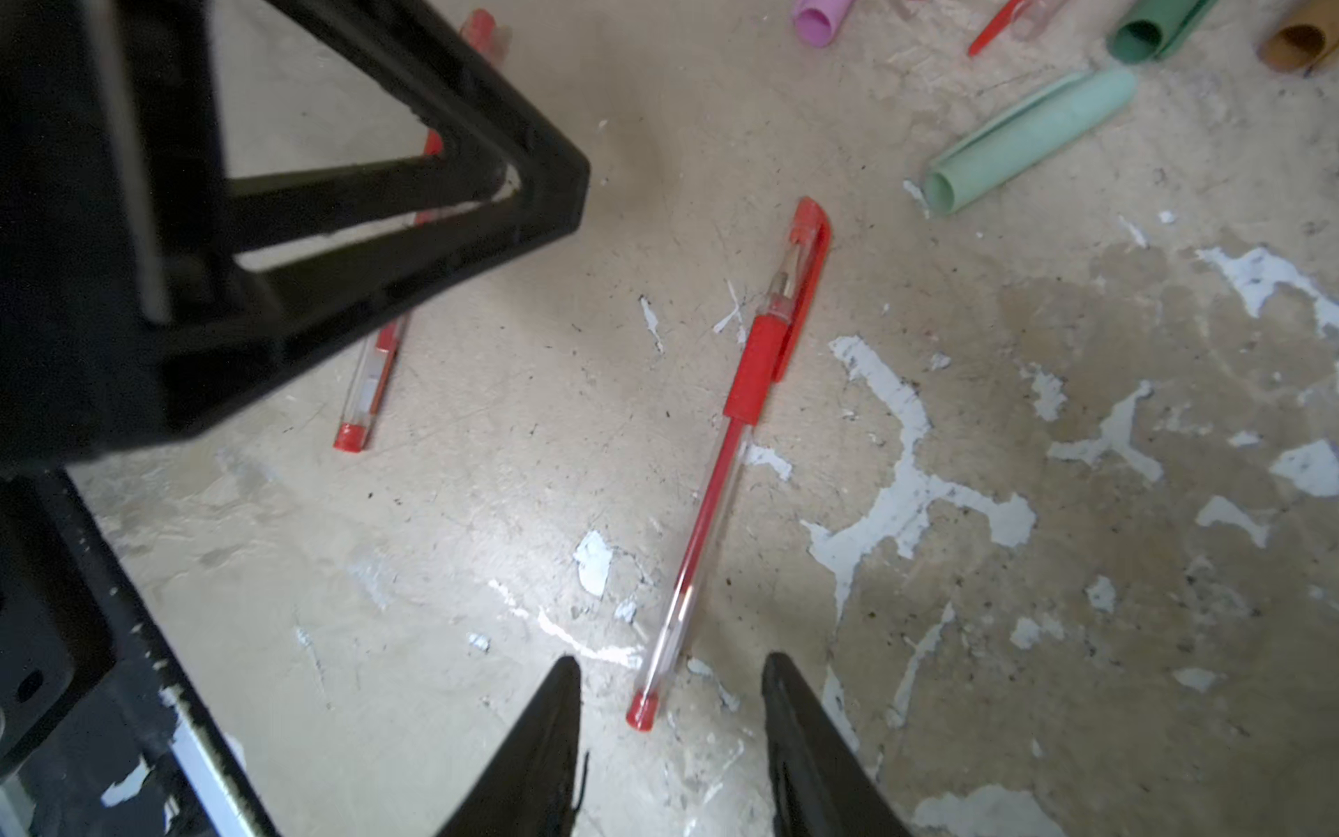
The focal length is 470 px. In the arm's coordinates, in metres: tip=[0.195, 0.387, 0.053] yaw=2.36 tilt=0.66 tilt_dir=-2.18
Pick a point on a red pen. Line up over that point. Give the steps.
Red pen: pixel (783, 312)
Going straight down, the gripper lands at: (688, 633)
Error right in the image ≈ 0.029 m
Error up in the image ≈ 0.085 m
Image right, in the arm's axes = (cos(yaw), sin(yaw)) = (cos(2.36), sin(2.36)) = (-0.710, 0.704)
Image up, in the arm's axes = (-sin(yaw), cos(yaw)) = (-0.704, -0.710)
Move = error right × image right + error up × image up = 0.029 × (-0.710, 0.704) + 0.085 × (-0.704, -0.710) = (-0.080, -0.040) m
Goal = tip + move = (0.195, 0.387) + (-0.080, -0.040) = (0.115, 0.347) m
Distance to move = √((-0.080)² + (-0.040)²) = 0.089 m
Lined up already (within 0.02 m)? 0.089 ≥ 0.02, so no
